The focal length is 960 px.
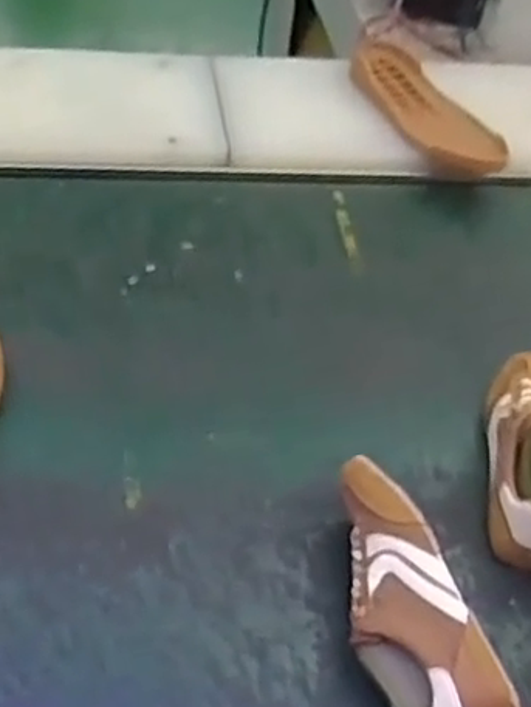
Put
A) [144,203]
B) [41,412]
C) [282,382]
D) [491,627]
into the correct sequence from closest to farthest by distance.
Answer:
[491,627]
[41,412]
[282,382]
[144,203]

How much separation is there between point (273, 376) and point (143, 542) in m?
0.25

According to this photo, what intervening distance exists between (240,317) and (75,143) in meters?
0.35

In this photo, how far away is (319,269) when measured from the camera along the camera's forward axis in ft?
3.69

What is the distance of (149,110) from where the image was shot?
124.1 cm

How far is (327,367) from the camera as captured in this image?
3.312ft

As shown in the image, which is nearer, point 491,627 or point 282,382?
point 491,627

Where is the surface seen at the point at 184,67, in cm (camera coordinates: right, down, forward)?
(-10.8, -37.8, 132.3)

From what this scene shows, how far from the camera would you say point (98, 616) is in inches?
29.29

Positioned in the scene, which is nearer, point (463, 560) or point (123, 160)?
point (463, 560)

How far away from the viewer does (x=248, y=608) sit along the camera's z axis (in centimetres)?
77.3

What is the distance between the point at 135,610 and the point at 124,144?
2.162ft

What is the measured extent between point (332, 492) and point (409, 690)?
22.6cm

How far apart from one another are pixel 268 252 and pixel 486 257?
26.9 centimetres

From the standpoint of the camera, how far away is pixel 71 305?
39.64 inches

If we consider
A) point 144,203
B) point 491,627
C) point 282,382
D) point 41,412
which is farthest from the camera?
point 144,203

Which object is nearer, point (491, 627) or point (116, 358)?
point (491, 627)

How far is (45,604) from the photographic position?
0.75 meters

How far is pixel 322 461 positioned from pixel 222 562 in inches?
6.17

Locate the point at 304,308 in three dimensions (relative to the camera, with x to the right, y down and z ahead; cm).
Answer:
(4.2, -4.8, 106.9)

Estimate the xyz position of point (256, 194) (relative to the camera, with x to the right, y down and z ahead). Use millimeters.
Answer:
(-12, -191, 1192)

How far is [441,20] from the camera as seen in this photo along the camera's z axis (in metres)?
1.58

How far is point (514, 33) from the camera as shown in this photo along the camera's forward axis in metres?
1.50
